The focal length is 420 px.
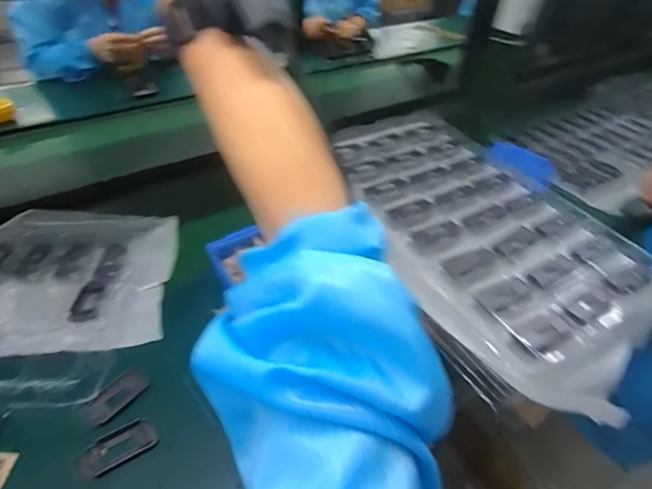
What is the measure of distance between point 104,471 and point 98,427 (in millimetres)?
52

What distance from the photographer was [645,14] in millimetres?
1505

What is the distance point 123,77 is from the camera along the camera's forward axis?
4.090 feet

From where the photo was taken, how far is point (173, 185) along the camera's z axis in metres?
0.895

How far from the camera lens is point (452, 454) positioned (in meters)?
1.128

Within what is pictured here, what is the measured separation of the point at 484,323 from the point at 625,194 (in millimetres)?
693

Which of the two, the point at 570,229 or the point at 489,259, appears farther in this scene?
the point at 570,229

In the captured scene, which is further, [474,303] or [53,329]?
[53,329]

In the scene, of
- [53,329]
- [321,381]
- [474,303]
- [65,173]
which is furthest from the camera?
[65,173]

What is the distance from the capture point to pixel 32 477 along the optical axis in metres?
0.441

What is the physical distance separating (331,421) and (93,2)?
1.416 m

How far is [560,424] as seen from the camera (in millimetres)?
1045

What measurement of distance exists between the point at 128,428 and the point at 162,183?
1.806 ft

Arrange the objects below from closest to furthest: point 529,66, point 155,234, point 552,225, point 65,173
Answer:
point 552,225 → point 155,234 → point 65,173 → point 529,66

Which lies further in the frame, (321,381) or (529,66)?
(529,66)

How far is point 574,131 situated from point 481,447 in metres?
0.867

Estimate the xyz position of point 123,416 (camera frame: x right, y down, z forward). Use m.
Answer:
(-0.242, 0.206, 0.491)

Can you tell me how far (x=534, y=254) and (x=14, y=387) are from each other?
0.674 m

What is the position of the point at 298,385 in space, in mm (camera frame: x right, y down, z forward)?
(-12, 64, 188)

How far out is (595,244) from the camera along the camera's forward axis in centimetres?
60.0

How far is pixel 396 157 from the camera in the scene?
2.355 feet

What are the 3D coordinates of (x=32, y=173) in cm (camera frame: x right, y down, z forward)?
(-65.2, -15.8, 90.6)

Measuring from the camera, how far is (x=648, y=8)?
146.1cm
